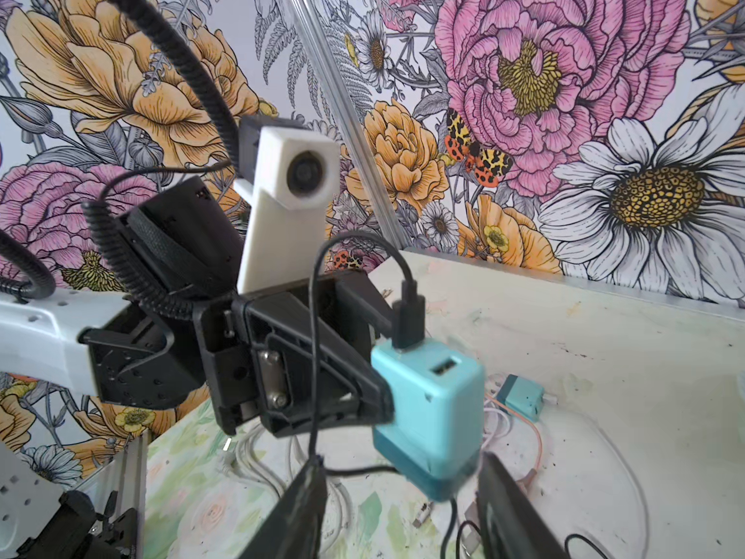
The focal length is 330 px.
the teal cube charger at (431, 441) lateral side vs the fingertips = Right
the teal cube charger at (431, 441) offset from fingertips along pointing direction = 0.5 inches
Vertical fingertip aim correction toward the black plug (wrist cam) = Up
